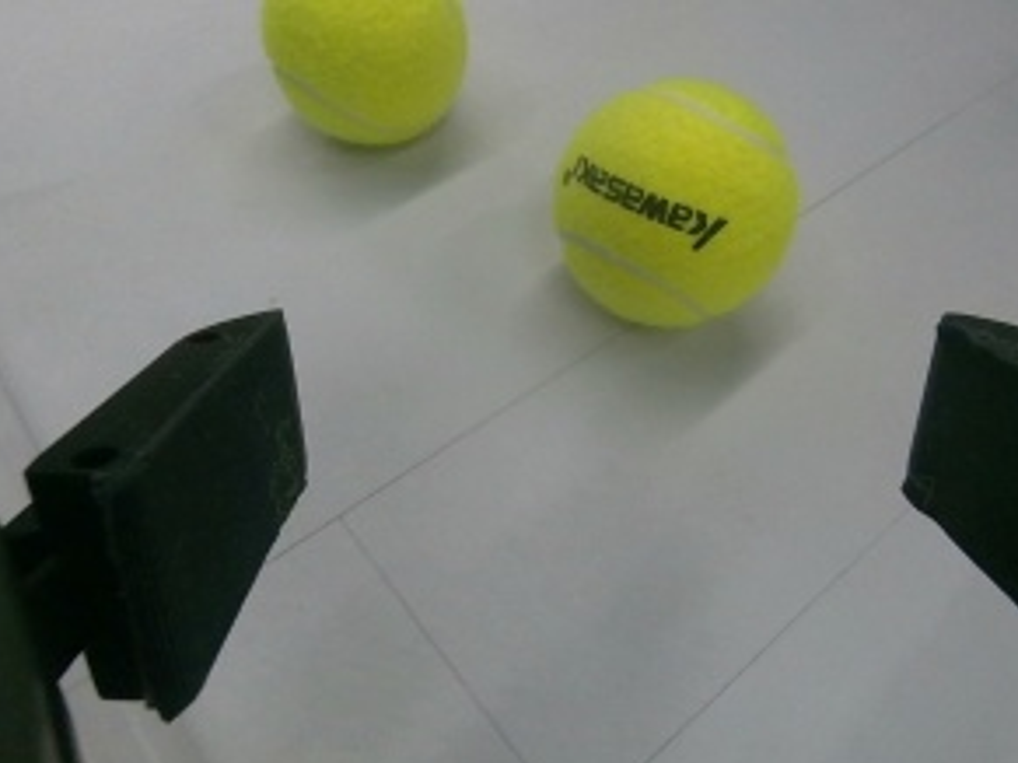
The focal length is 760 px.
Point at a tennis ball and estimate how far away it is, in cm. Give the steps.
Location: (676, 183)
Edge pixels: (562, 237), (793, 168)
Span in the image = √((793 − 562)² + (237 − 168)²) = 241 px
Real span ≈ 6.2 cm
Distance from the camera = focal length × real span / span in the image = 760 × 6.2 / 241 = 19.6 cm
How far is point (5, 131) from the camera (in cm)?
26.8
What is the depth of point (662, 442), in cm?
20.9
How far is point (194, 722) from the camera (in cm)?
16.3
